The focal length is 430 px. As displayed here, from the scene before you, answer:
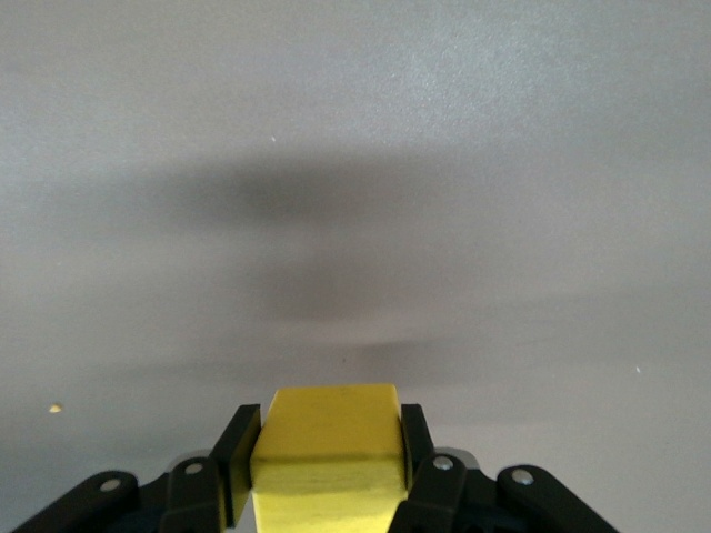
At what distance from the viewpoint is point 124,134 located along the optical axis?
0.194 m

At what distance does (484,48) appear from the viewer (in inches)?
6.99

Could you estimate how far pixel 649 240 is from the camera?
0.648 feet

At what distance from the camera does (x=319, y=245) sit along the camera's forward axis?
0.672 ft

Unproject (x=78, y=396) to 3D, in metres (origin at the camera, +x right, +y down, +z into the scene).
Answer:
(-0.155, 0.071, 0.235)

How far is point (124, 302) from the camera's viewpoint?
218mm

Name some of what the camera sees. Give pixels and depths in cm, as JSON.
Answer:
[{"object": "yellow block", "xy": [327, 455], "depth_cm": 12.6}]

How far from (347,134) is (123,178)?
0.106 meters

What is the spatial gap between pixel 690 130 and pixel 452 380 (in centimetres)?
15.5

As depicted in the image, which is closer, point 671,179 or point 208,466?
point 208,466

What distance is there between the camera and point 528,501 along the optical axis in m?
0.097

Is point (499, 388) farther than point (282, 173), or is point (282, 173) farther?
point (499, 388)

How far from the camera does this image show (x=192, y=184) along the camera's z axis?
0.653ft

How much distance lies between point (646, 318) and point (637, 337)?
10mm

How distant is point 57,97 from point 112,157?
33 mm

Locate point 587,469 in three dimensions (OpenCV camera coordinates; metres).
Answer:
(0.126, 0.111, 0.235)

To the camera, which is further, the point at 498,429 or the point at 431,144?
the point at 498,429

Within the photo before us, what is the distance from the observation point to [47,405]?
0.781 ft
